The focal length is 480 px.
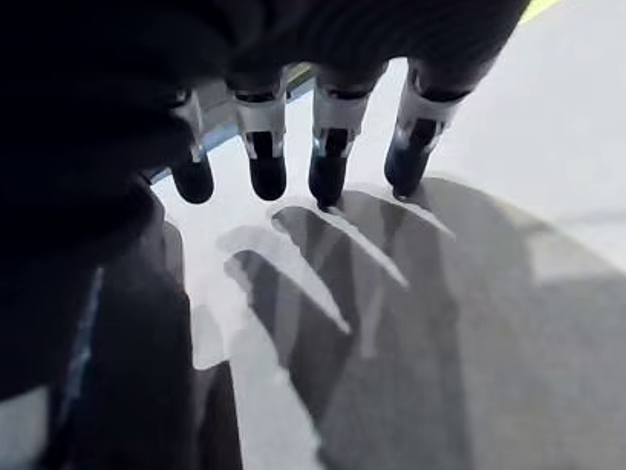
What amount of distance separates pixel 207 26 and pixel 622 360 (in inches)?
3.54

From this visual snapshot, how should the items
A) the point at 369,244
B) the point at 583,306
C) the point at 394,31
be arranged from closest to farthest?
the point at 394,31 → the point at 583,306 → the point at 369,244

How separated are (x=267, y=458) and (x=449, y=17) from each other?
93mm

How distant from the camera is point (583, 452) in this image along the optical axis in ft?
0.272

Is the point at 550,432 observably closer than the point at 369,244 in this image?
Yes

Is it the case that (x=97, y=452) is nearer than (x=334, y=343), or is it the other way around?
(x=97, y=452)

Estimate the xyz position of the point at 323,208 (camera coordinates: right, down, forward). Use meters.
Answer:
(0.003, -0.009, 0.169)

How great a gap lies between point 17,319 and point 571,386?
9.2cm

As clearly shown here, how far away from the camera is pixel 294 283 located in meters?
0.147

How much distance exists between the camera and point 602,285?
0.104 meters

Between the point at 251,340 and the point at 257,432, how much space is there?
0.096ft

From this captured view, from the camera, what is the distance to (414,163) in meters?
0.139

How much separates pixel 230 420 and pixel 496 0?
102mm

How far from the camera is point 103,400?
0.306 ft

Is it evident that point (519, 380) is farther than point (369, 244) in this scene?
No

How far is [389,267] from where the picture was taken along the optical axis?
0.134 m

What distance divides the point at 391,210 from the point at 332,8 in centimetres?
9.1

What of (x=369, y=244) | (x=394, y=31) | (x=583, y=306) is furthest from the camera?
(x=369, y=244)

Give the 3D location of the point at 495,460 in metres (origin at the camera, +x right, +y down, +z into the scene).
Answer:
(0.032, 0.040, 0.087)

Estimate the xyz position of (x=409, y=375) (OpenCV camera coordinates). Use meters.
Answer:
(0.021, 0.031, 0.107)

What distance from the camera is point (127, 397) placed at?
0.318 ft

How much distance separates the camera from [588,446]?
83 mm

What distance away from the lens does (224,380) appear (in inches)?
5.09
